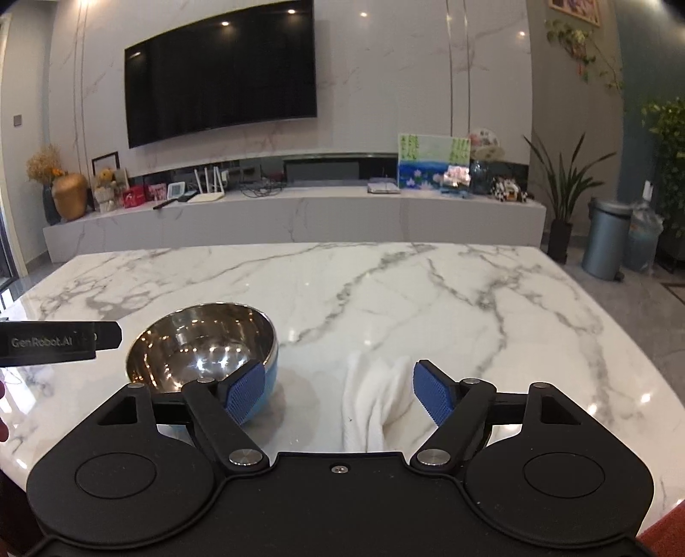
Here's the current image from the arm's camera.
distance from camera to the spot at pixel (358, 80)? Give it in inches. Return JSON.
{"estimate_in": 55.8}
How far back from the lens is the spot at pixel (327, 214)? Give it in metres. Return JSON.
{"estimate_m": 1.519}
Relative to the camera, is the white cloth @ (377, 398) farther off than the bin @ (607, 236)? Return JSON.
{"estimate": false}
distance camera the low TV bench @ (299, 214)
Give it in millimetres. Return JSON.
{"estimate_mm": 1526}
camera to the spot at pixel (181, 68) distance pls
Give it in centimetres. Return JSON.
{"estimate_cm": 131.8}
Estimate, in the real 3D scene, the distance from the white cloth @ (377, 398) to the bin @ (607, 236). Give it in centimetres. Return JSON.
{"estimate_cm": 172.5}
